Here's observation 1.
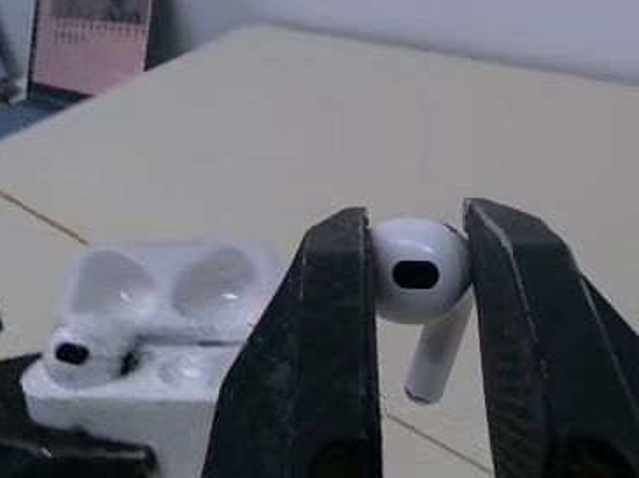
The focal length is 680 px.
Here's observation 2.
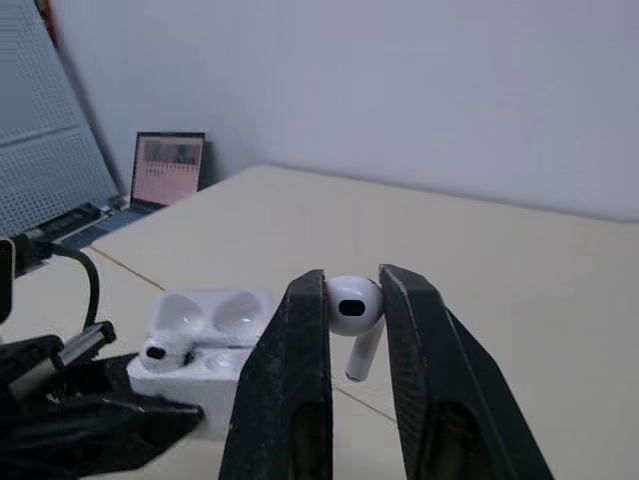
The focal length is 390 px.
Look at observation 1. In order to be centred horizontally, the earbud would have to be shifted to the right.
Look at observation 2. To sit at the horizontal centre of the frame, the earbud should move right.
